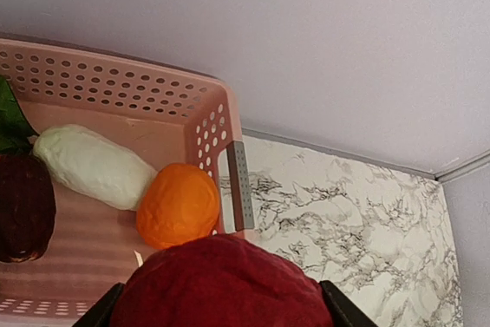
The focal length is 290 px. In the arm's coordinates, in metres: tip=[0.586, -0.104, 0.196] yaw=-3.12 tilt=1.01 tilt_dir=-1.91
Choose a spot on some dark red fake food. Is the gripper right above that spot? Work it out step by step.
Dark red fake food: at (215, 292)
Where the gripper would land: (222, 299)
Error right in the image: about -0.019 m
Error up in the image: about 0.003 m
Image right, in the arm's axes = (cos(yaw), sin(yaw)) = (cos(-3.12), sin(-3.12)) = (-1.000, -0.022)
Image up, in the arm's axes = (-sin(yaw), cos(yaw)) = (0.022, -1.000)
Move = error right * image right + error up * image up = -0.019 * (-1.000, -0.022) + 0.003 * (0.022, -1.000) = (0.019, -0.003) m
New position = tip + move = (0.586, -0.104) + (0.019, -0.003) = (0.605, -0.107) m
Distance to move = sqrt(0.019^2 + (-0.003)^2) = 0.019 m
Lined up (within 0.02 m)? 0.019 < 0.02, so yes
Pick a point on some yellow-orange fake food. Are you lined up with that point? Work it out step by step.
Yellow-orange fake food: at (178, 211)
Where the gripper would land: (222, 299)
Error right in the image: about 0.022 m, after correcting for the viewing angle (in raw pixels, the point is left of the landing spot)
Error up in the image: about 0.063 m
Image right, in the arm's axes = (cos(yaw), sin(yaw)) = (cos(-3.12), sin(-3.12)) = (-1.000, -0.022)
Image up, in the arm's axes = (-sin(yaw), cos(yaw)) = (0.022, -1.000)
Move = error right * image right + error up * image up = 0.022 * (-1.000, -0.022) + 0.063 * (0.022, -1.000) = (-0.021, -0.063) m
New position = tip + move = (0.586, -0.104) + (-0.021, -0.063) = (0.565, -0.167) m
Distance to move = sqrt((-0.021)^2 + (-0.063)^2) = 0.066 m
Lined up (within 0.02 m)? 0.066 >= 0.02, so no
